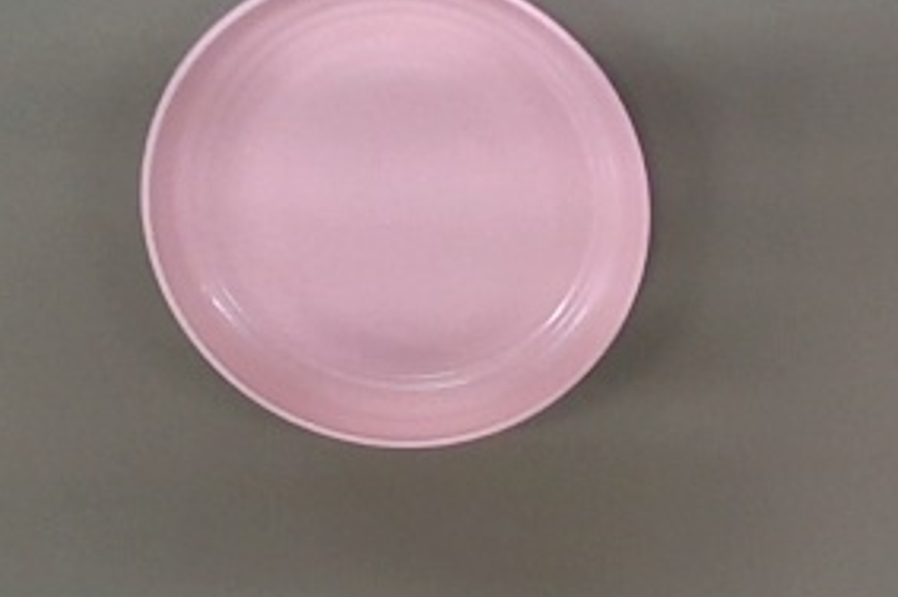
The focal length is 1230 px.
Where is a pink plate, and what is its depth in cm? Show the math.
Location: (398, 182)
Opposite edges: (144, 204), (645, 204)
Size in the image = 645 - 144 = 501 px
True size: about 19.6 cm
Distance = focal length * true size / size in the image = 1230 * 19.6 / 501 = 48.1 cm
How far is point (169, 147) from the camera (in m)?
0.476
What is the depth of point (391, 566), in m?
0.576
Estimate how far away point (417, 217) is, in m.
0.506
